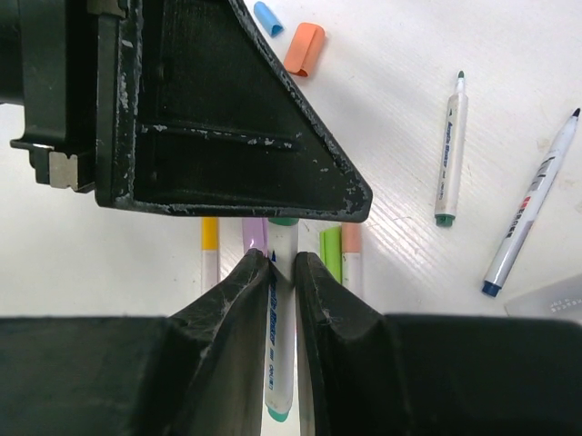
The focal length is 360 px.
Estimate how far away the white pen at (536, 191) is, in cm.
23.6
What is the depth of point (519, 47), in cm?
24.8
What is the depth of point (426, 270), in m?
0.24
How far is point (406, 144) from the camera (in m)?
0.26
